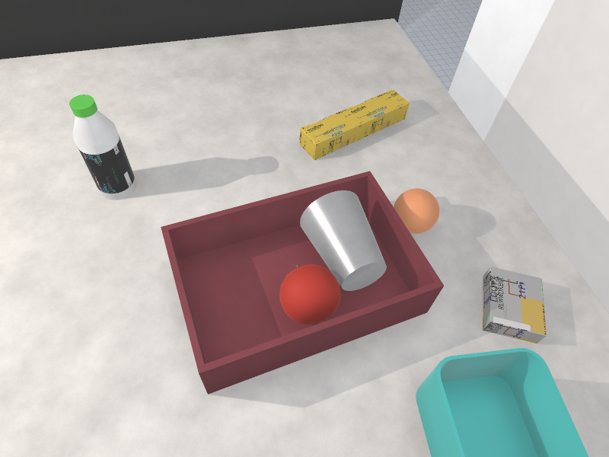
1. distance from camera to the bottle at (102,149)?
0.603m
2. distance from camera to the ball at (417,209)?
0.625m
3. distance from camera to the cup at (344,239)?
0.561m
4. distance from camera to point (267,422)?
0.506m
